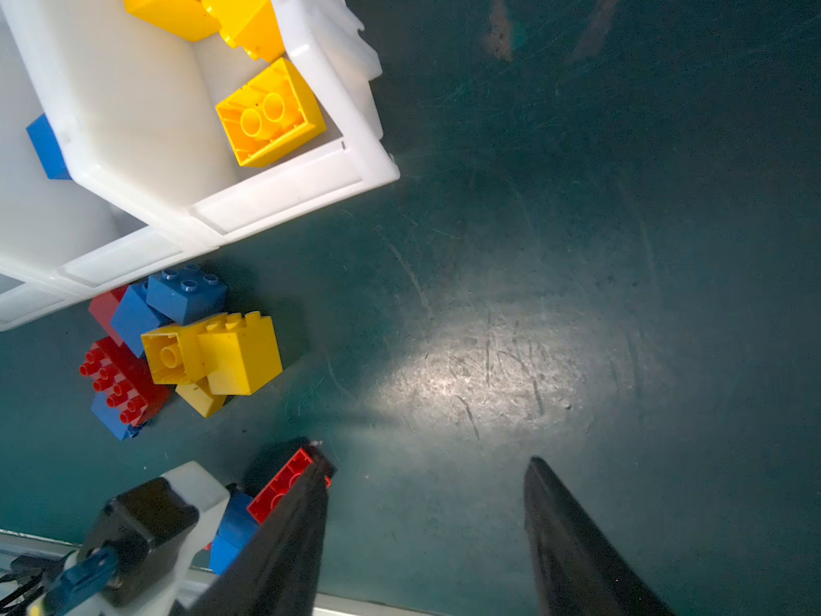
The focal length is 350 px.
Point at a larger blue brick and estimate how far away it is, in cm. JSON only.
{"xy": [107, 414], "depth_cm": 29.0}
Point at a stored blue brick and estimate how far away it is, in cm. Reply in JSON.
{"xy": [186, 294], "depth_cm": 21.9}
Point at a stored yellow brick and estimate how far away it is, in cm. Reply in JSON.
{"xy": [238, 343], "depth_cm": 21.1}
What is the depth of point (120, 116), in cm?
16.0
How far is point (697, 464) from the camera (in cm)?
17.9
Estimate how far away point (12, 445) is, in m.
0.37
